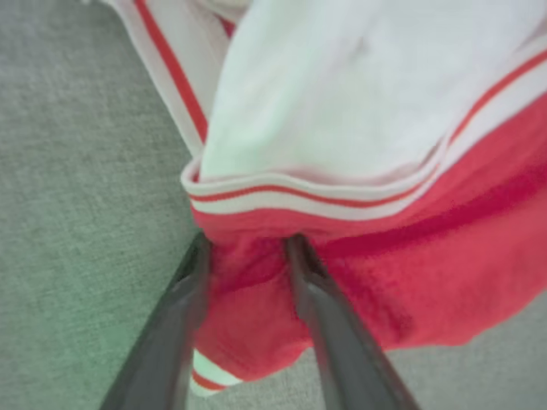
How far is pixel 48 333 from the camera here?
10.8 cm

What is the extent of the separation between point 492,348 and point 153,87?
7.54 inches

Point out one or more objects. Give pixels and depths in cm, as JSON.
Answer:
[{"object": "red garment", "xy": [459, 256], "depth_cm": 11.4}]

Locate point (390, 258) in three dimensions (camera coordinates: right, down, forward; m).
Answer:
(0.044, 0.020, 0.109)

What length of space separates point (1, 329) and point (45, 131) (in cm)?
8.5

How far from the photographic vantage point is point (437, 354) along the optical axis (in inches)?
5.46

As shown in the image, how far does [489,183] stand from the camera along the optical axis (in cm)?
11.4

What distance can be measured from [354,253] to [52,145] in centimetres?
11.6

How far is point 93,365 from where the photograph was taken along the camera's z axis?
0.11 meters

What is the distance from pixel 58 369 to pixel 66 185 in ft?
0.27

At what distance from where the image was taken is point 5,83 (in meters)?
0.09

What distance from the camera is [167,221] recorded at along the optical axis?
0.330 ft

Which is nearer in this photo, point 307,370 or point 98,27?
point 98,27

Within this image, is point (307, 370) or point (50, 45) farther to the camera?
point (307, 370)

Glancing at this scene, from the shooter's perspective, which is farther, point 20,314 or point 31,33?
point 20,314

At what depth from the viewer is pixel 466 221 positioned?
0.374 ft

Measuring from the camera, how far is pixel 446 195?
111 millimetres

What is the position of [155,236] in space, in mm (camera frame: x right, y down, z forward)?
(-43, 12, 102)
